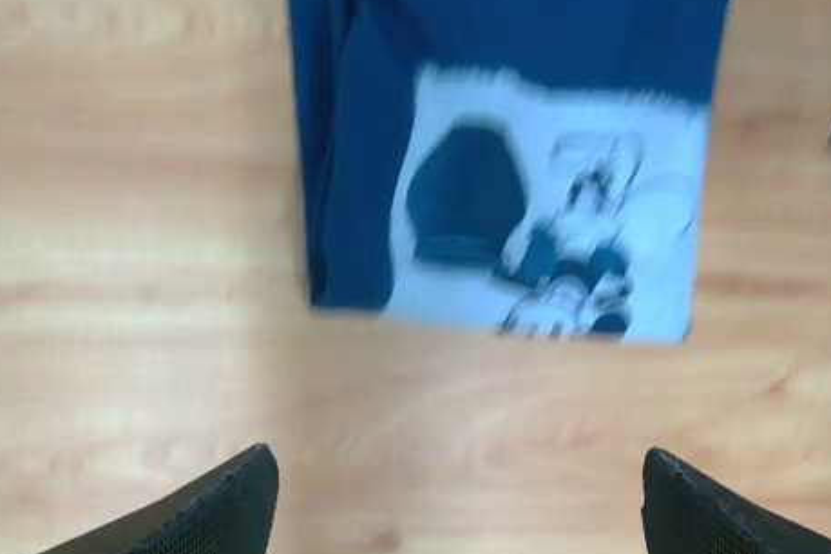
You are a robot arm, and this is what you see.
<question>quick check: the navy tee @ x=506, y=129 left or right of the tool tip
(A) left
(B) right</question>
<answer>B</answer>
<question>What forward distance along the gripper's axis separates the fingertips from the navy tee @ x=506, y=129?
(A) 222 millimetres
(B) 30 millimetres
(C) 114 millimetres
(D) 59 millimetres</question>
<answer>A</answer>
